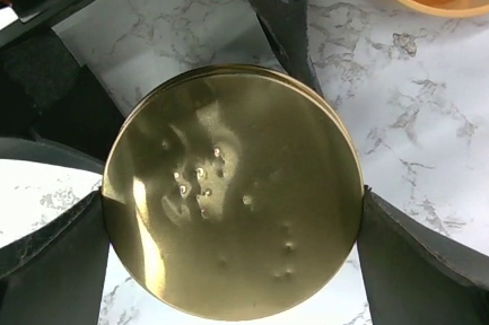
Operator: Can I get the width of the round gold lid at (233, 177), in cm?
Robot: Probably around 8.1 cm.
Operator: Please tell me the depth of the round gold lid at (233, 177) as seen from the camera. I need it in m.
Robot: Looks like 0.135 m.
